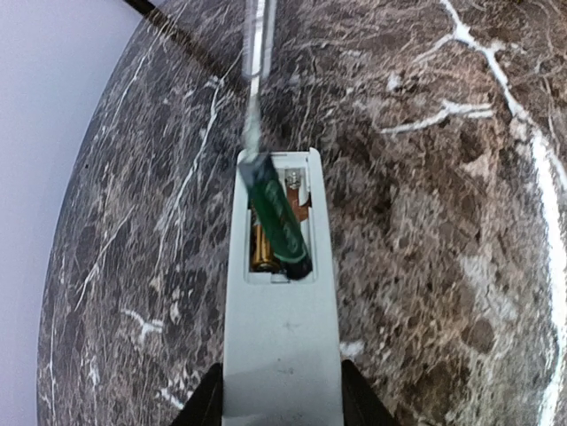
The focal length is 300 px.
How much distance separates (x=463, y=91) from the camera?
5.80 inches

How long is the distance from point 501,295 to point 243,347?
0.384 feet

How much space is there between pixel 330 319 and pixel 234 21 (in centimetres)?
35.1

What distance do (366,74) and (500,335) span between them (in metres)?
0.177

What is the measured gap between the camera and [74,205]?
0.403m

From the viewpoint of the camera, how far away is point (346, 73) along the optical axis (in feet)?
0.650

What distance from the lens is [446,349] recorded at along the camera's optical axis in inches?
4.62

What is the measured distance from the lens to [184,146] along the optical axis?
27.3cm

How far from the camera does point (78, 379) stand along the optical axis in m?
0.273

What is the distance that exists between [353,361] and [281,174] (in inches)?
3.92

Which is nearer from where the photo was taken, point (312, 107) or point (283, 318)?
point (283, 318)

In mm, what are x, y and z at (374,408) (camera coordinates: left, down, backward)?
(-24, 48, -62)

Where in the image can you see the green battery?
(279, 213)

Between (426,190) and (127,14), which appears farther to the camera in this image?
(127,14)

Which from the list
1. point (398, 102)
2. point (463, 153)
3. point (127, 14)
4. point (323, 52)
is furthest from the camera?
point (127, 14)

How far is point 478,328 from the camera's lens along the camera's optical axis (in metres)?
0.112

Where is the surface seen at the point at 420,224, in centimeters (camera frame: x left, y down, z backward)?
(-7.3, 0.5, -14.3)

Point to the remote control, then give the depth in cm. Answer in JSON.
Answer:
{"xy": [283, 337], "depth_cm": 8.5}

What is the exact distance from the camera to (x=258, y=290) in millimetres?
94
